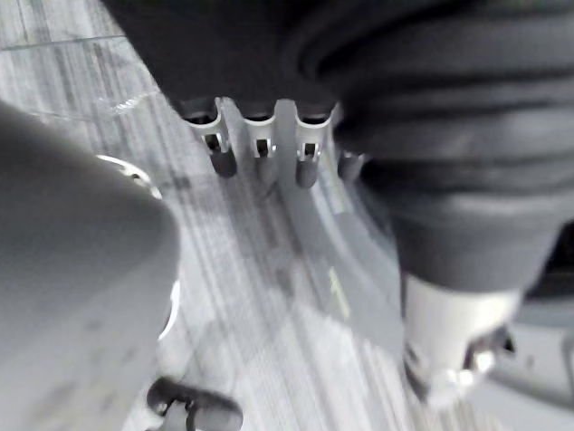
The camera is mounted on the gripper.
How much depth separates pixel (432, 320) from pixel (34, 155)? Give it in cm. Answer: 3 cm
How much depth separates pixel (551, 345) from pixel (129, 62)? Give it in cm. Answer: 39 cm
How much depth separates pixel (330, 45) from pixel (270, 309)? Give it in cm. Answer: 55 cm
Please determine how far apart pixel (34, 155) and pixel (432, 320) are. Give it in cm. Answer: 15 cm
